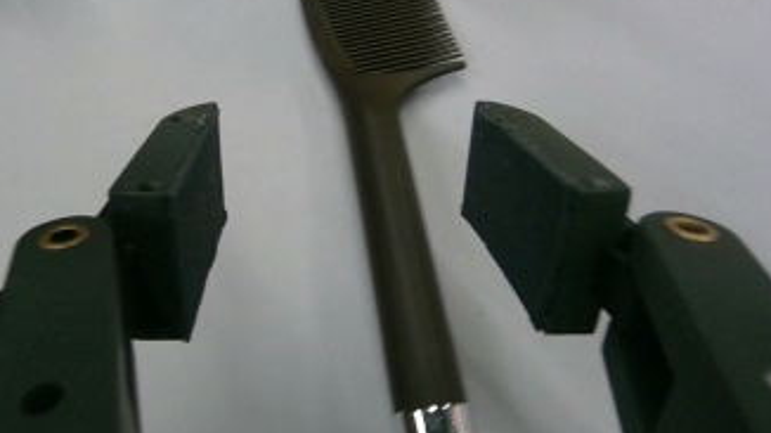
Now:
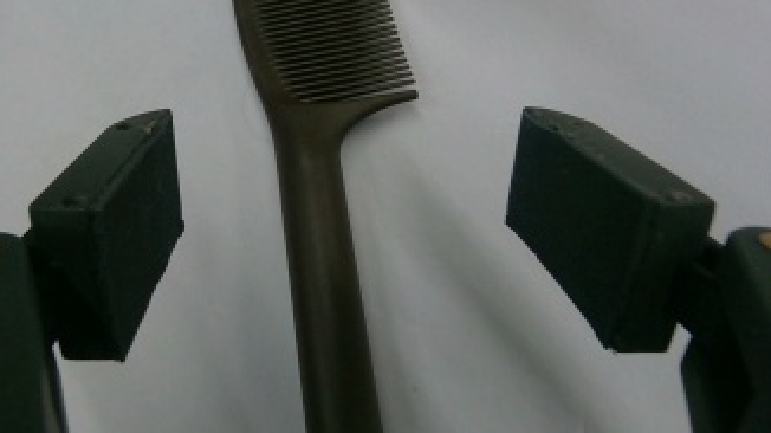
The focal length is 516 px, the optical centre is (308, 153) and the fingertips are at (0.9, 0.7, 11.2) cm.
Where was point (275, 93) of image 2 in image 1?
[341, 68]
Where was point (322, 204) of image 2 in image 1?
[387, 153]
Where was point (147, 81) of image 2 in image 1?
[225, 74]
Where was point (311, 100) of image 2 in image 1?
[371, 73]
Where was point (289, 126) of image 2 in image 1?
[355, 92]
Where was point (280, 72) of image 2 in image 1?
[344, 53]
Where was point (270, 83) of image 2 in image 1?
[337, 61]
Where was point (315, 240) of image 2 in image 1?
[382, 183]
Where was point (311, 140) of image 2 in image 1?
[374, 104]
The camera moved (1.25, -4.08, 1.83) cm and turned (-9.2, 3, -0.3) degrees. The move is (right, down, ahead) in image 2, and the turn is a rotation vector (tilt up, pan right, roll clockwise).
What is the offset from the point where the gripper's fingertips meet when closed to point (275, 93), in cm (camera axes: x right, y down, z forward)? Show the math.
Match in image 1: (341, 68)
Lens distortion: small
Corrected for the turn = (341, 68) rotated by (9.2, -3, 0.3) degrees = (315, -20)
Parallax in y = -20 - 93 = -113 px
Pixels from centre = -20 - 153 = -173 px
Depth = (focal length * move down - pixels from centre * move ahead) / parallax = (516 * (-4.08) - (-173) * 1.83) / (-113) = (-2105.28 - (-316.59)) / (-113) = -1788.69 / (-113) = 15.8 cm
Right of the camera = (x - centre x) * depth / focal length = (275 - 308) * 15.8 / 516 = -1.0 cm
Down from the camera = (y - centre y) * depth / focal length = (93 - 153) * 15.8 / 516 = -1.8 cm
Offset = (right, down, depth) - fingertips = (-1.0, -1.8, 15.8) - (0.9, 0.7, 11.2) = (-1.9, -2.5, 4.6) cm
Between the fingers? no
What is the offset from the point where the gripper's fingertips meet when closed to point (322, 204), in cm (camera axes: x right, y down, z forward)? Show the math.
Match in image 1: (387, 153)
Lens distortion: small
Corrected for the turn = (387, 153) rotated by (9.2, -3, 0.3) degrees = (361, 70)
Parallax in y = 70 - 204 = -134 px
Pixels from centre = 70 - 153 = -83 px
Depth = (focal length * move down - pixels from centre * move ahead) / parallax = (516 * (-4.08) - (-83) * 1.83) / (-134) = (-2105.28 - (-151.89)) / (-134) = -1953.39 / (-134) = 14.6 cm
Right of the camera = (x - centre x) * depth / focal length = (322 - 308) * 14.6 / 516 = 0.4 cm
Down from the camera = (y - centre y) * depth / focal length = (204 - 153) * 14.6 / 516 = 1.4 cm
Offset = (right, down, depth) - fingertips = (0.4, 1.4, 14.6) - (0.9, 0.7, 11.2) = (-0.5, 0.7, 3.4) cm
Between the fingers? no
